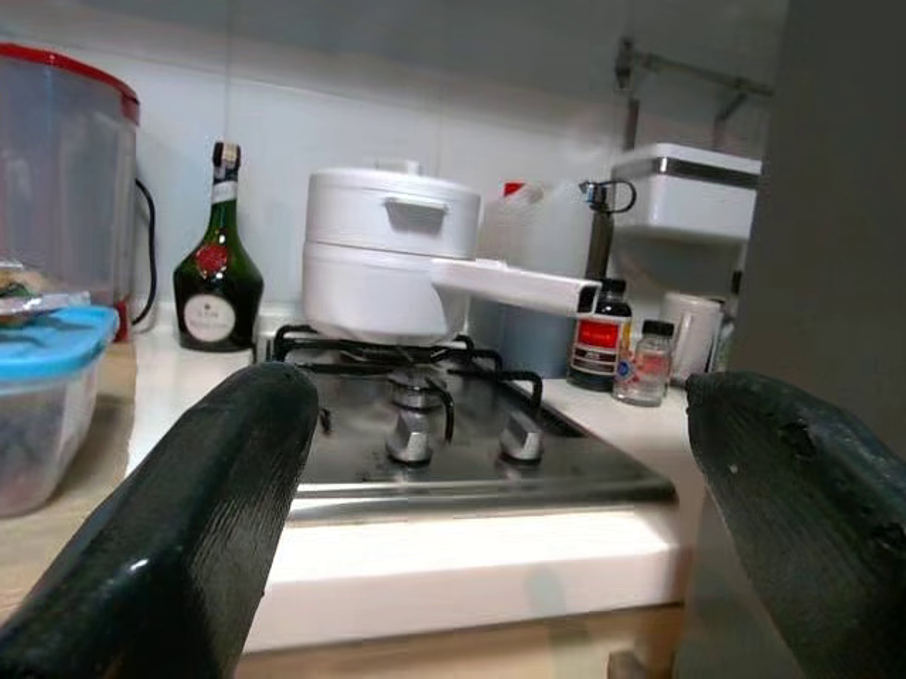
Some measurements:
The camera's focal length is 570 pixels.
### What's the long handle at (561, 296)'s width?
32mm

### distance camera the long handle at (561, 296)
484mm

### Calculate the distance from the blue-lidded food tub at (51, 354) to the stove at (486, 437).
268mm

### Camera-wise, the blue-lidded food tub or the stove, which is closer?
the blue-lidded food tub

